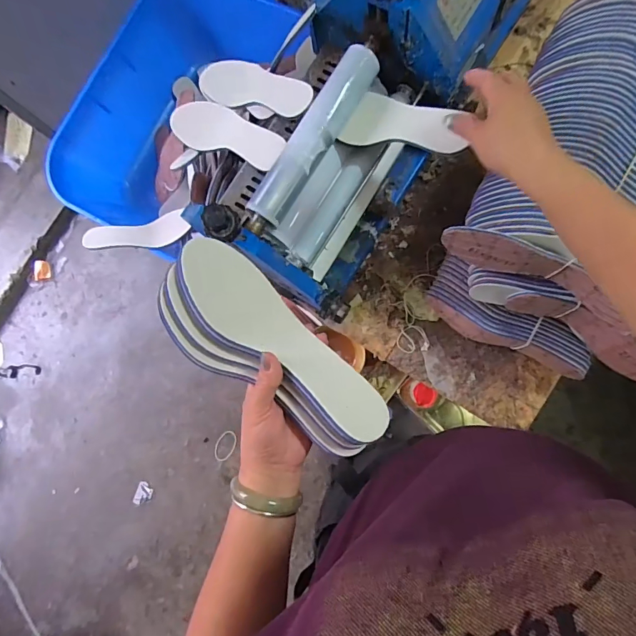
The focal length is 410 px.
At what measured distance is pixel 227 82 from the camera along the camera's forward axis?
65.7cm

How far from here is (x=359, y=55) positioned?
535mm

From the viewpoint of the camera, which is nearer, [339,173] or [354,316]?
[339,173]

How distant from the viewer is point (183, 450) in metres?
1.42

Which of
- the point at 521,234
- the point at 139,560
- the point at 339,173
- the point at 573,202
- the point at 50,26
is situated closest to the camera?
the point at 573,202

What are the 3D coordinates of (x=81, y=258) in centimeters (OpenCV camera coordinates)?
(-88.4, -22.3, 154.0)

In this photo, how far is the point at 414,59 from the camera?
1.826 feet

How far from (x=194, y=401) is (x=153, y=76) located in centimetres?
99.1

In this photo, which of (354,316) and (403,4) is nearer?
(403,4)

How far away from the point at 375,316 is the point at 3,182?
5.645 feet

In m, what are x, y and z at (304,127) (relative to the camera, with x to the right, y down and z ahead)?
(-0.017, -0.249, 0.539)

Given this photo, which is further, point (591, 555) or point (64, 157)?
point (64, 157)

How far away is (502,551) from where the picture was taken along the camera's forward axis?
0.19 m

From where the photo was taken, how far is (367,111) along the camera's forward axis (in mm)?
573

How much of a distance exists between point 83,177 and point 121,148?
0.422ft

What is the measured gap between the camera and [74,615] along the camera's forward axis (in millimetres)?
1368

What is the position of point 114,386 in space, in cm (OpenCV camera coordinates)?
(-72.1, 24.4, 146.3)

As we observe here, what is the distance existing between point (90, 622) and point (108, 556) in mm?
212

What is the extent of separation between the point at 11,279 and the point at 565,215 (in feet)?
5.88

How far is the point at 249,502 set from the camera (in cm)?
37.9

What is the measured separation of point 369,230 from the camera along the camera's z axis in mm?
668

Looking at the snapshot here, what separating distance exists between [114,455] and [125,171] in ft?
3.16

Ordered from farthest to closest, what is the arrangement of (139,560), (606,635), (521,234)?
(139,560) → (521,234) → (606,635)
